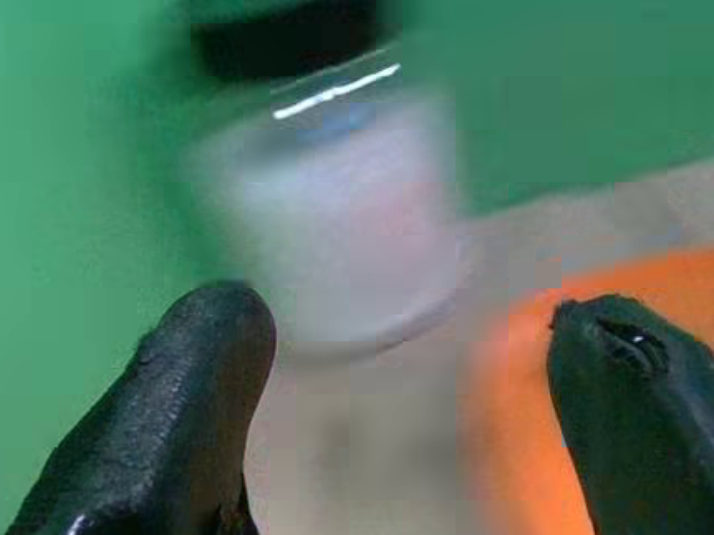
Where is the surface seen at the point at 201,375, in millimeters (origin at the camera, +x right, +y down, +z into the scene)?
(-17, 12, 74)

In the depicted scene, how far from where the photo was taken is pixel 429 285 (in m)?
0.302

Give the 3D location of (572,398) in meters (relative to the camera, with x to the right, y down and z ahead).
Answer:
(0.030, 0.018, 0.093)

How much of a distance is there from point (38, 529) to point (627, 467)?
6.2 cm

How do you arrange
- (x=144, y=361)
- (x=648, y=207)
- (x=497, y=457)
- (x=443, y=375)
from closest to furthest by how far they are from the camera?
(x=144, y=361) → (x=497, y=457) → (x=443, y=375) → (x=648, y=207)

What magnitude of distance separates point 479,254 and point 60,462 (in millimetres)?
305

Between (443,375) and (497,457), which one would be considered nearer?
(497,457)

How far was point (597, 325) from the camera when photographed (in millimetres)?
88

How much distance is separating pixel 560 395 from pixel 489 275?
0.245 m

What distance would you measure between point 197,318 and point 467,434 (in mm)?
194

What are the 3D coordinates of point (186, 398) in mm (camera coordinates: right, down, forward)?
(-18, 14, 70)

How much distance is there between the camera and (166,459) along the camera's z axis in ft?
0.209

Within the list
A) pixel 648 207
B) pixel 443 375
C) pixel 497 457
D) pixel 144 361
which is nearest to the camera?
pixel 144 361

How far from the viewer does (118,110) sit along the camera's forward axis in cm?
26.8

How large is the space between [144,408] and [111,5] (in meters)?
0.252

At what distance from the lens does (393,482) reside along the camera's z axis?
0.818 ft

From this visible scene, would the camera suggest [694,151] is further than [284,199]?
Yes

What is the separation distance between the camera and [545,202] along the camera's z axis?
1.255 ft

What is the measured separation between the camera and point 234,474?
8.5 cm

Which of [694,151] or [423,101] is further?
[694,151]

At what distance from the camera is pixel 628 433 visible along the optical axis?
0.251ft

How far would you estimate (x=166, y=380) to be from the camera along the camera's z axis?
0.240ft

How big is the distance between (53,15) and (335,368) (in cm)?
18.0
